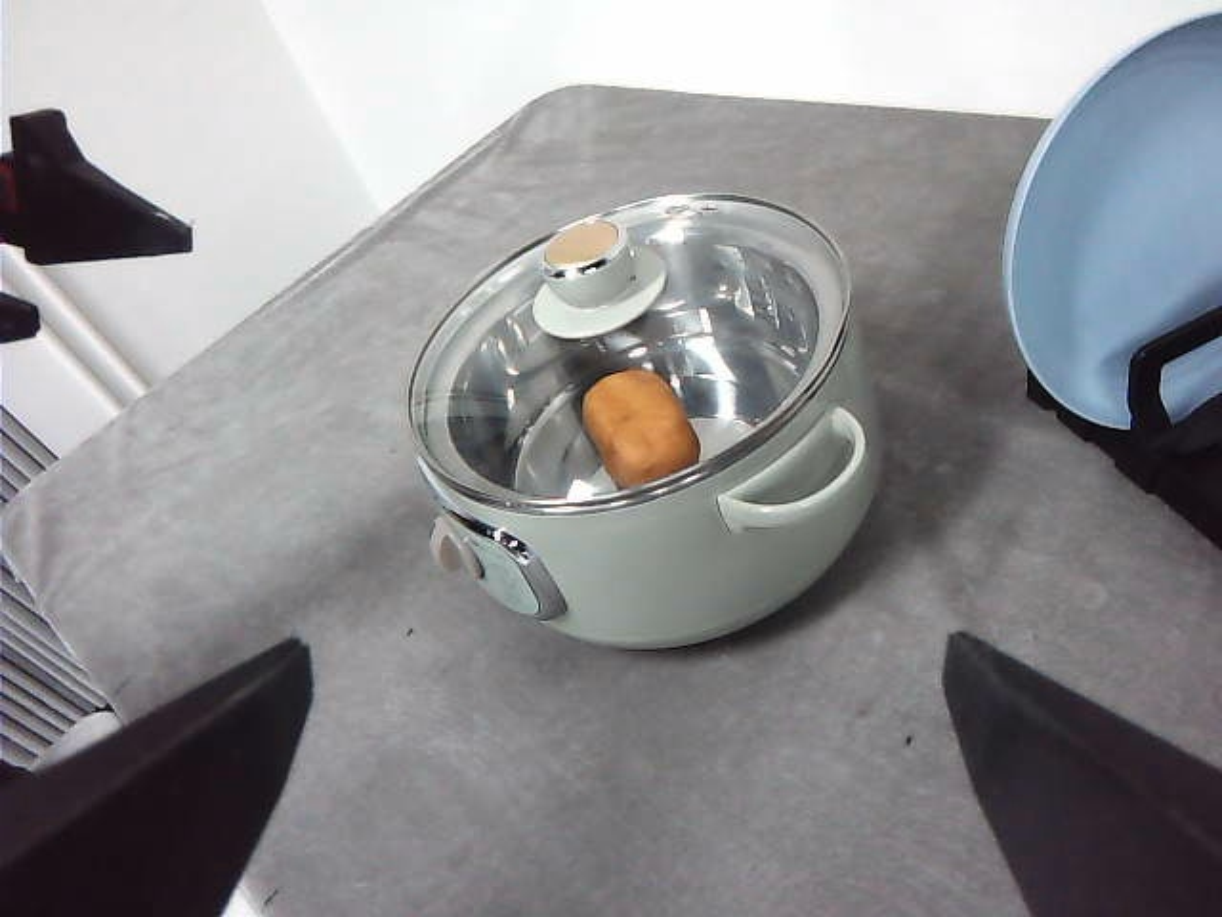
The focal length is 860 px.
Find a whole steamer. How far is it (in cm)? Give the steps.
Location: (659, 570)
Edges: (422, 470), (867, 381)
Size in pixels = √((867 - 422)² + (470 - 381)²) = 454 px
Actual size ≈ 22.7 cm
Distance from the camera = focal length · actual size / size in pixels = 860 · 22.7 / 454 = 43.0 cm
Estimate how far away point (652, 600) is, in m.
0.411
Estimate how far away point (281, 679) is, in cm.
10.0
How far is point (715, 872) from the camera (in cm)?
38.3
